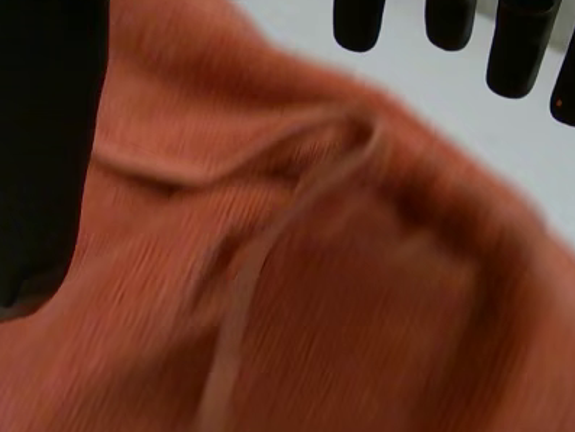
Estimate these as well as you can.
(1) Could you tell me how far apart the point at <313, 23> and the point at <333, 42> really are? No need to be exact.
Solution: 4 cm
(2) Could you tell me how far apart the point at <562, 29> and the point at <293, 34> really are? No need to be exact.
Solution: 37 cm
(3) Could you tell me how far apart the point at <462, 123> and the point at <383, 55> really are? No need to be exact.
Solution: 11 cm
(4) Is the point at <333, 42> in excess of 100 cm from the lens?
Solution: no
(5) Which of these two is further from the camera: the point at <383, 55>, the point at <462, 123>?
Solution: the point at <383, 55>
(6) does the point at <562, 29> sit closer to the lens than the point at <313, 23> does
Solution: no
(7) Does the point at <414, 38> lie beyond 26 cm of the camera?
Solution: yes
